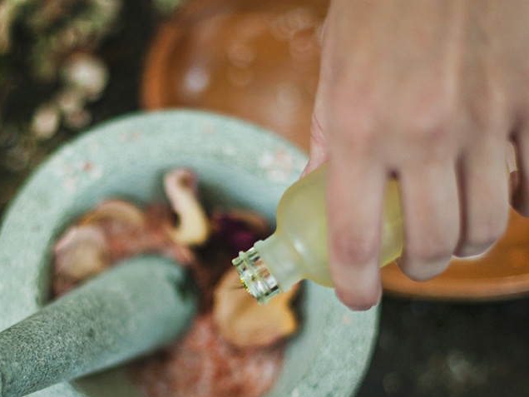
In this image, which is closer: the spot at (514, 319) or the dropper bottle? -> dropper bottle
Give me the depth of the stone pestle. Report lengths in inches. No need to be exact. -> 11
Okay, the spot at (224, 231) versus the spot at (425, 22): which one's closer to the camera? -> spot at (425, 22)
